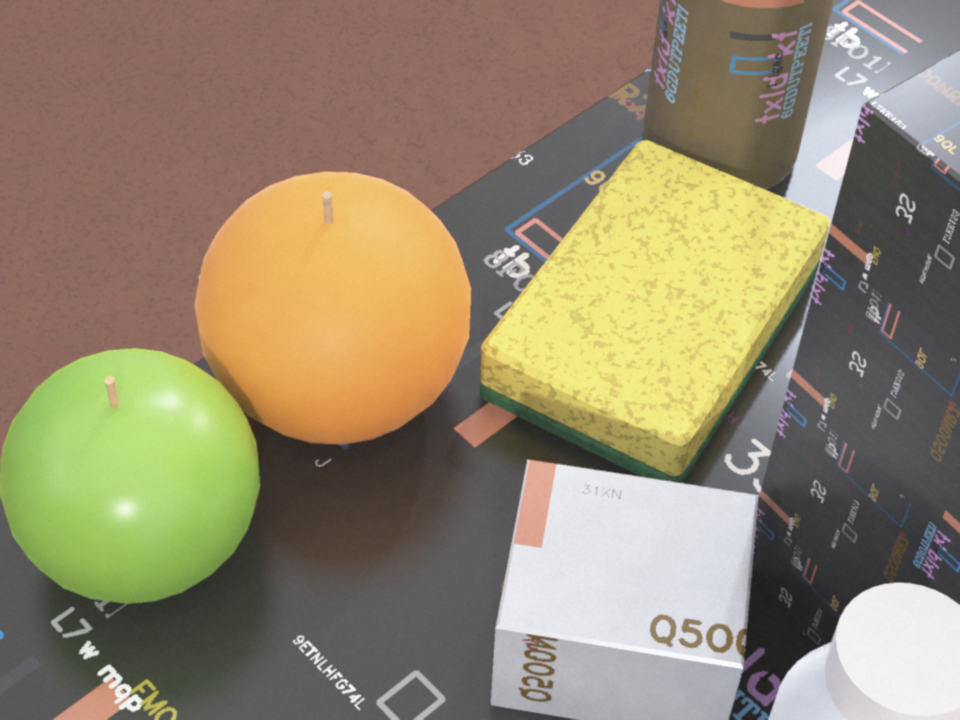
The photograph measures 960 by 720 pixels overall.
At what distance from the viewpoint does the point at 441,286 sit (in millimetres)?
485

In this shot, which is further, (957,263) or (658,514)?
(658,514)

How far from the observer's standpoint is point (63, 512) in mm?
444

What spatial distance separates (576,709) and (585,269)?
0.14 metres

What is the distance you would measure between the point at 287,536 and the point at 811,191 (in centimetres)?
21.7

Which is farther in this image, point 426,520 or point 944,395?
point 426,520

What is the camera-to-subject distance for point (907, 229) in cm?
36.6

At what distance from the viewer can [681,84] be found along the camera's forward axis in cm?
55.5

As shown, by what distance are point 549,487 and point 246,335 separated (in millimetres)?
91

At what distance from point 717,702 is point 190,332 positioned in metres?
1.03

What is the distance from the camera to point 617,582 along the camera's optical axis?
446 mm

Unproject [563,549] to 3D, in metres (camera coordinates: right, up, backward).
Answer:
(0.021, -0.048, -0.451)

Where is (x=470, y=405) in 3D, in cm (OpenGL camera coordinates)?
(-0.3, -1.4, -53.2)

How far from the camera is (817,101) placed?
2.031ft

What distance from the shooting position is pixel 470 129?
1.58m

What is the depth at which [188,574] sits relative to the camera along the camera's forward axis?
1.508 feet

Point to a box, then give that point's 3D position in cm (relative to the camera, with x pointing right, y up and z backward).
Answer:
[624,597], at (3.6, -6.0, -44.3)
